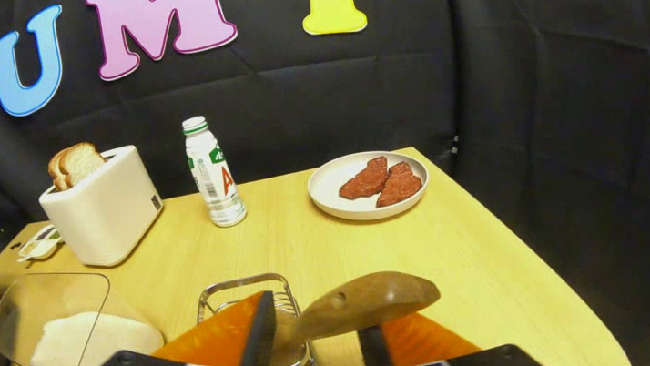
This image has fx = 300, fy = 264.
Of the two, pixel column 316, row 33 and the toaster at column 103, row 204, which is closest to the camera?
the toaster at column 103, row 204
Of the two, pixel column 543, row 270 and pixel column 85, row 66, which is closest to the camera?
pixel column 543, row 270
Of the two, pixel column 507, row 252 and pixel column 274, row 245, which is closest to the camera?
pixel column 507, row 252
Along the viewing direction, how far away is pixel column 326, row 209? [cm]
44.6 centimetres
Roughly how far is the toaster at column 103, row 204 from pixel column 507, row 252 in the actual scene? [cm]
59.8 centimetres
